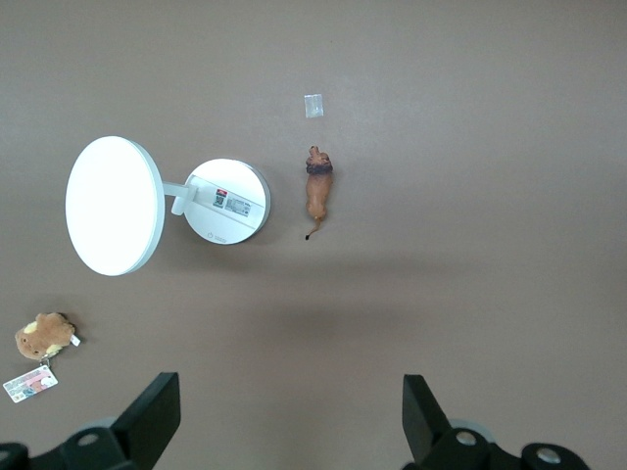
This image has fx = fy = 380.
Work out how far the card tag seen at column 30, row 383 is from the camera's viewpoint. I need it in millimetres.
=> ~615 millimetres
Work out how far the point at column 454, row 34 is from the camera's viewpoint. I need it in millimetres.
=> ~497 millimetres
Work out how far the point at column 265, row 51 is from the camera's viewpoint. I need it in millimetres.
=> ~516 millimetres
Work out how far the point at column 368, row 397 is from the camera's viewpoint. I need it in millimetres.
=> ~584 millimetres
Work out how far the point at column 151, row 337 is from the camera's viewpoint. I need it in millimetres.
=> ~593 millimetres
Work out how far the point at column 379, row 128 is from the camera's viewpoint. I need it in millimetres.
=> ~522 millimetres
